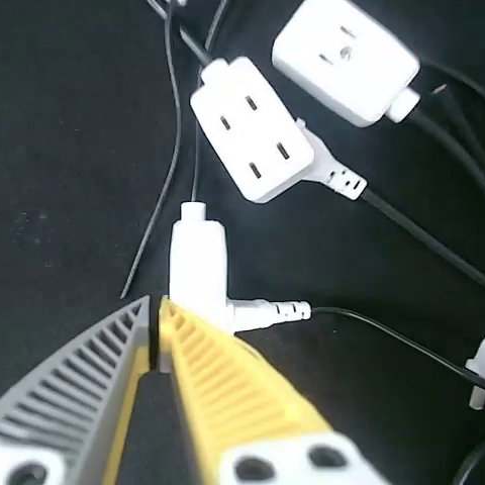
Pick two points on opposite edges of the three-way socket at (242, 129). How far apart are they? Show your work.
Physical size ≈ 2.9 cm
Endpoints: (214, 149), (282, 103)
Size in the image = √((282 - 214)² + (149 - 103)²) = 82 px
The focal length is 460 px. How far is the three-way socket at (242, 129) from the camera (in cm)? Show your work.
Distance from the camera = focal length · physical size / size in the image = 460 · 2.9 / 82 = 16.3 cm
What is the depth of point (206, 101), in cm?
17.4
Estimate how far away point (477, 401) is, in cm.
19.4
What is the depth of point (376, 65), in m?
0.17
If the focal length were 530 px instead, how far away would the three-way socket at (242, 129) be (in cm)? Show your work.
Distance from the camera = focal length · physical size / size in the image = 530 · 2.9 / 82 = 18.7 cm
